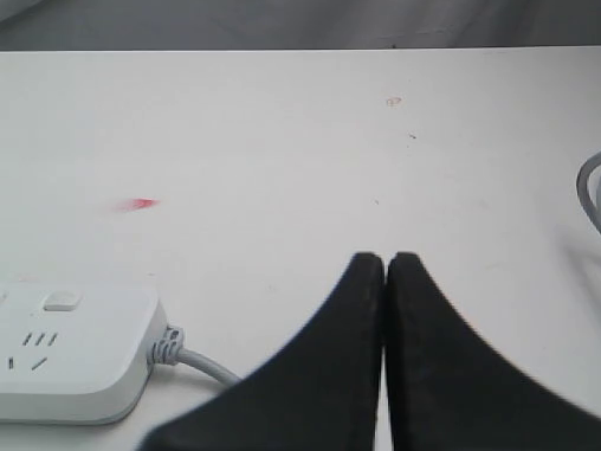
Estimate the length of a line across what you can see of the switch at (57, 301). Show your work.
True size ≈ 1.8 cm
Opposite edges: (45, 301), (79, 301)
Apparent size = 79 - 45 = 34 px
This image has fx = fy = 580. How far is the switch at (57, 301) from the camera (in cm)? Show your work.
Distance = focal length · true size / apparent size = 580 · 1.8 / 34 = 30.7 cm
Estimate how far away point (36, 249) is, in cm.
39.1
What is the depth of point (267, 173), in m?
0.466
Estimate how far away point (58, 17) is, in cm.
90.0
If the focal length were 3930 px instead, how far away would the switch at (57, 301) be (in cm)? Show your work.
Distance = focal length · true size / apparent size = 3930 · 1.8 / 34 = 208.1 cm
